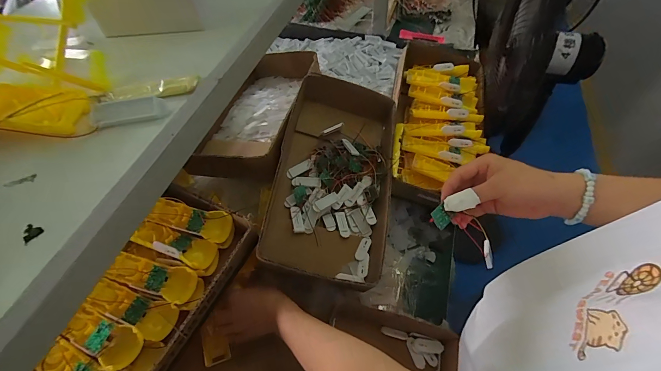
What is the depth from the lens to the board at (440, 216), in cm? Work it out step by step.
Edges: (435, 208), (446, 227)
Actual span across the view: about 2.7 cm
Span in pixels = sqrt((446 - 435)^2 + (227 - 208)^2) = 22 px
Focal length: about 310 px
Distance from the camera = focal length * actual span / span in pixels = 310 * 2.7 / 22 = 38.0 cm
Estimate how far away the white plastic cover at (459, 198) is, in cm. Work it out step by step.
Edges: (444, 208), (479, 197)
Actual span across the view: about 4.6 cm
Span in pixels = sqrt((479 - 444)^2 + (208 - 197)^2) = 37 px
Distance from the camera = focal length * actual span / span in pixels = 310 * 4.6 / 37 = 38.5 cm
